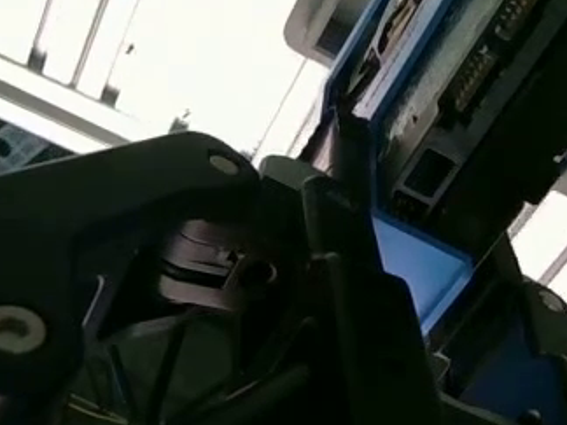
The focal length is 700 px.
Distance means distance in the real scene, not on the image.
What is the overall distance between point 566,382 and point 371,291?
0.031 metres

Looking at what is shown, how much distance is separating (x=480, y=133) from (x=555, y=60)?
0.017 m

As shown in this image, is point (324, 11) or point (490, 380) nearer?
point (490, 380)

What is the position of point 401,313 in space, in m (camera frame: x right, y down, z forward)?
(0.015, 0.013, 0.089)

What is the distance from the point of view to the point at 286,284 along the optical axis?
11.0 cm

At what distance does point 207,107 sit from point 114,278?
0.299m

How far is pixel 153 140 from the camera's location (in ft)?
0.353

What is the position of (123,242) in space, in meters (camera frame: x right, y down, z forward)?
(-0.020, 0.004, 0.092)

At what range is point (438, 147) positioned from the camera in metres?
0.118

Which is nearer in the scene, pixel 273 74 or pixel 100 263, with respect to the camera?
pixel 100 263

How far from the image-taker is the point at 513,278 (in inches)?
4.93

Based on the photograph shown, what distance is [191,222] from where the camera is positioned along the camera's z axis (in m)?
0.103

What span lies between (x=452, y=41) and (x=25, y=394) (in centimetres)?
9.4

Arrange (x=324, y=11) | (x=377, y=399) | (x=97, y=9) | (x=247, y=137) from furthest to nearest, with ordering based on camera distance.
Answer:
(x=247, y=137) > (x=97, y=9) > (x=324, y=11) > (x=377, y=399)

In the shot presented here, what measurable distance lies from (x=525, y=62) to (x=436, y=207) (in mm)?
29

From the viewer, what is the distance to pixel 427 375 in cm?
8.0

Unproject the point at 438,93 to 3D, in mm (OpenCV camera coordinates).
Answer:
(27, -21, 120)

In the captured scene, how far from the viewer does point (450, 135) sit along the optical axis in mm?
117

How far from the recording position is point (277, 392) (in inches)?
3.17

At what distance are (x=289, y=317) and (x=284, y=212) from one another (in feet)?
0.074

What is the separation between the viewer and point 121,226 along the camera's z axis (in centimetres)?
9.0

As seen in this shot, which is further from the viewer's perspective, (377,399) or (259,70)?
(259,70)

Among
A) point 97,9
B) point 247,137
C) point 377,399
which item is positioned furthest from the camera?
point 247,137
